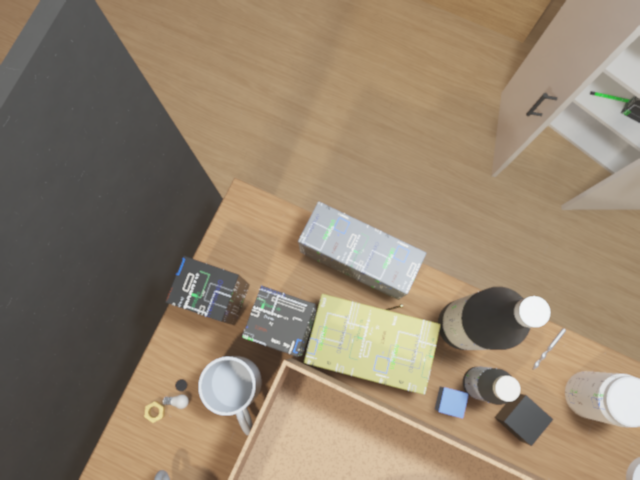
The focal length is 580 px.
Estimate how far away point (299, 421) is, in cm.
84.7
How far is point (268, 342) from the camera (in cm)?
68.4
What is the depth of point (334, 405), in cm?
85.1
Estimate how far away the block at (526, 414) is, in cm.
81.5
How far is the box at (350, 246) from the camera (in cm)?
80.2
